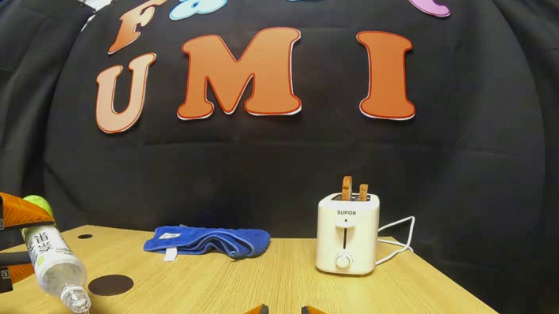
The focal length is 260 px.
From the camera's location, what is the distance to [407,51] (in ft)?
1.956

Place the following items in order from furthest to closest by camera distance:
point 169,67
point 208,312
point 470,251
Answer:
point 169,67
point 470,251
point 208,312

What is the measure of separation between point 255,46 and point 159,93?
0.349 meters

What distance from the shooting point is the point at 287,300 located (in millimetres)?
351

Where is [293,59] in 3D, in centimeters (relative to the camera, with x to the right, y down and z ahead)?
(3.9, -32.4, 68.2)

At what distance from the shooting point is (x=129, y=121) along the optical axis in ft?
2.526

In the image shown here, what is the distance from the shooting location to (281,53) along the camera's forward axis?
27.10 inches

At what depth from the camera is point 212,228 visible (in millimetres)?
744

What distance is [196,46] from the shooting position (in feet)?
2.413

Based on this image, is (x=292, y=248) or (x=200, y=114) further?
(x=200, y=114)

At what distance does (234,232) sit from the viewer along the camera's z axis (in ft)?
2.062

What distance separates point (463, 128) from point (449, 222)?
0.985 feet

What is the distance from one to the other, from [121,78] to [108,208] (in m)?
0.566

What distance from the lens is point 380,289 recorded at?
35.9 cm

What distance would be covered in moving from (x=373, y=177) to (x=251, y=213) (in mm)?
371

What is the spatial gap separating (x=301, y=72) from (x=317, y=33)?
15.9cm

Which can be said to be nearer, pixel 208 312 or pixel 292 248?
pixel 208 312

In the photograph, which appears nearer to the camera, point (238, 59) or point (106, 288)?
point (106, 288)

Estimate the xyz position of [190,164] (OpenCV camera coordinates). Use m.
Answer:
(-0.273, 0.020, 0.743)

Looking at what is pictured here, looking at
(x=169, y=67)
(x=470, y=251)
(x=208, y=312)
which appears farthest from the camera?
(x=169, y=67)

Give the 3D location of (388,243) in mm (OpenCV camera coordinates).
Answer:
(300, 258, 604)

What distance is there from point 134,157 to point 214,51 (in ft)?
1.558

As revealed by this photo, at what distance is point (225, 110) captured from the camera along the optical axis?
723 millimetres
